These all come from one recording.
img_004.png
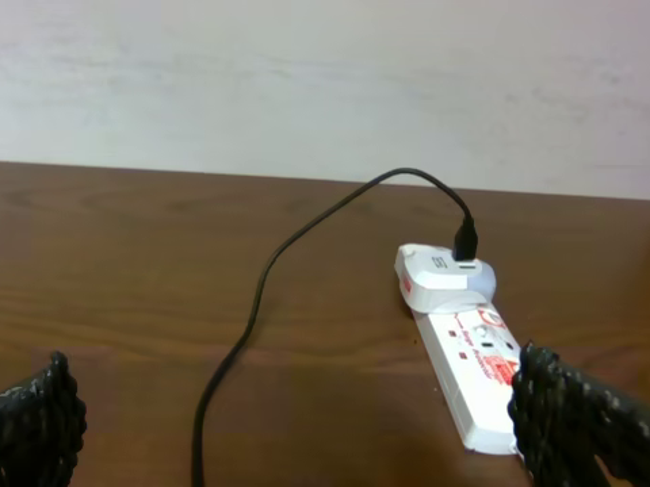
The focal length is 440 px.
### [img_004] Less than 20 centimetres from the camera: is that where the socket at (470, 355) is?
no

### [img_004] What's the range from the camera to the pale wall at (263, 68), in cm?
about 54.2 centimetres

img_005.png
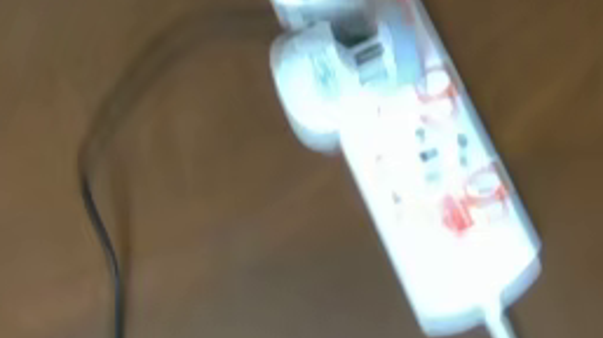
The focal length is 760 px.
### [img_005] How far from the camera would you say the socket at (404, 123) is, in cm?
about 37.5 centimetres

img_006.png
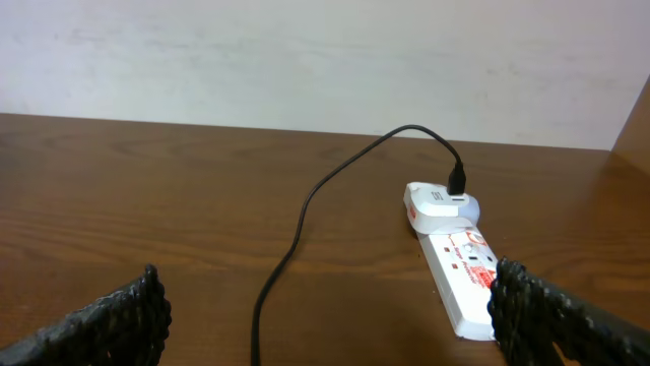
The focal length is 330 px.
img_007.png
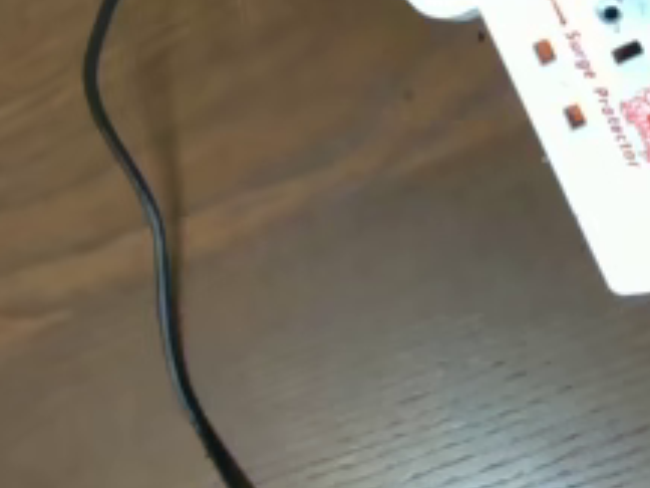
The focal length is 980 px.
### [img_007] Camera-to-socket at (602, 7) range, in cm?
about 29.3 centimetres

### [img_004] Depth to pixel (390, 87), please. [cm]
about 56.7 centimetres

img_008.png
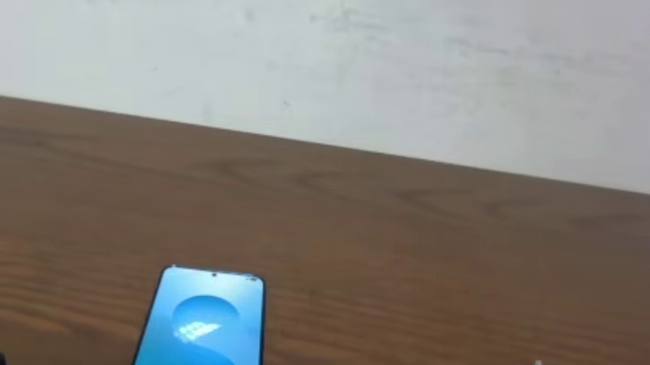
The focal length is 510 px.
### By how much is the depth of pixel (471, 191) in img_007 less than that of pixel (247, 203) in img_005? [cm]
7.3 centimetres

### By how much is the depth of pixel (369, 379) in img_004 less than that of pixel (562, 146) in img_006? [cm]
31.2 centimetres

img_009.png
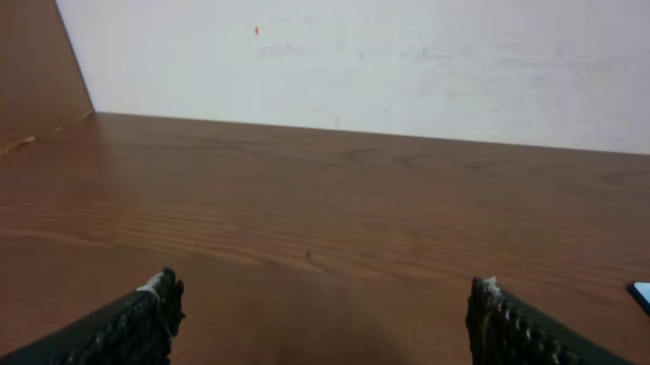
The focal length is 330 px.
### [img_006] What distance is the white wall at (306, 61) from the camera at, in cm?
about 55.7 centimetres

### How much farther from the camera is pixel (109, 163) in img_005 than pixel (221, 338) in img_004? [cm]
9.7 centimetres

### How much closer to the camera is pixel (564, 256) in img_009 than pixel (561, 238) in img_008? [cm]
19.0 centimetres

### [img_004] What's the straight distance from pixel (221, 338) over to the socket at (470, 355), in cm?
about 18.0 centimetres

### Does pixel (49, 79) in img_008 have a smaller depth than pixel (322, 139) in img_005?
no

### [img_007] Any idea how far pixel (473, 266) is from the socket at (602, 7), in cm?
about 10.0 centimetres

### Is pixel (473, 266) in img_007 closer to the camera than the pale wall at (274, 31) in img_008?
yes

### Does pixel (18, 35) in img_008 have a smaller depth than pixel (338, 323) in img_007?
no

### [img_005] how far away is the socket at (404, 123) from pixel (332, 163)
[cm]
about 5.0 centimetres

